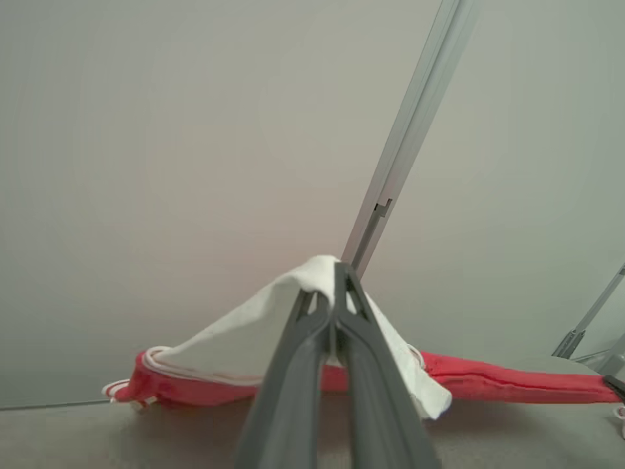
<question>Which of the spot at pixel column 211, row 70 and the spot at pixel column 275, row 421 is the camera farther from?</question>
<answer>The spot at pixel column 211, row 70</answer>
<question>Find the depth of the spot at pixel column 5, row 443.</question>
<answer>Around 19.8 centimeters</answer>
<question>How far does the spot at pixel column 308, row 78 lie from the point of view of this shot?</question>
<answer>Around 41.5 centimeters</answer>
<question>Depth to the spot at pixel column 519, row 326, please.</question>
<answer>Around 90.5 centimeters</answer>
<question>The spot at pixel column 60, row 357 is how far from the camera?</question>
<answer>Around 45.9 centimeters</answer>
